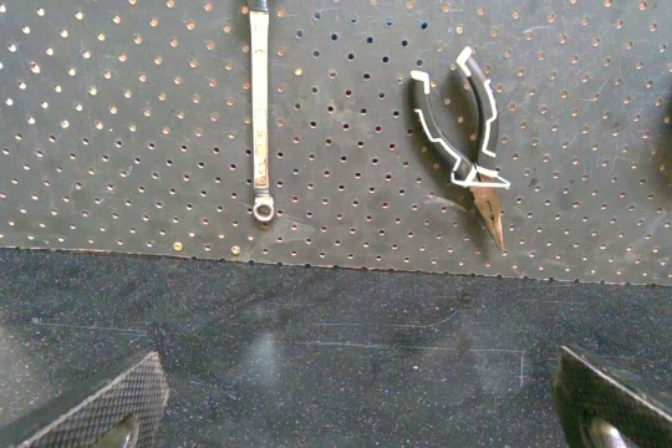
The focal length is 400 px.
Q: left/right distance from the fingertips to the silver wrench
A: Left 7.3 cm
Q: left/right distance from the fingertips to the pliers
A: Right 9.7 cm
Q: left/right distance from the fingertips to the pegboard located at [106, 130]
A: Left 20.2 cm
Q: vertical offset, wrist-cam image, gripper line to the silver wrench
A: Up 4.7 cm
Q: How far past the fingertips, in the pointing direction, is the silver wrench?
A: 25.0 cm
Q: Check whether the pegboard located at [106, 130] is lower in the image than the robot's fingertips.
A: No
